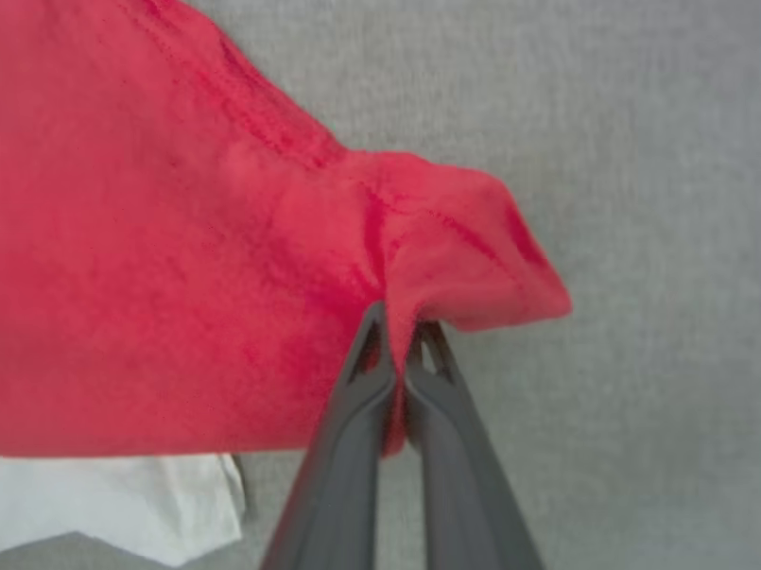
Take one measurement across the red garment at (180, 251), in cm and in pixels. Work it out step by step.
Actual size ≈ 15.2 cm
Edge pixels: (180, 2), (180, 452)
Apparent size = 452 - 2 = 450 px
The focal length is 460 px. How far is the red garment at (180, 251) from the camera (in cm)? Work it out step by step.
Distance from the camera = focal length · actual size / apparent size = 460 · 15.2 / 450 = 15.5 cm
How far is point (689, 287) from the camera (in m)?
0.152
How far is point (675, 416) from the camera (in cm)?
15.3
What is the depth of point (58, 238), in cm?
15.8
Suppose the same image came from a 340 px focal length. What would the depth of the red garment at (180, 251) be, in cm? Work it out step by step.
Distance from the camera = focal length · actual size / apparent size = 340 · 15.2 / 450 = 11.5 cm
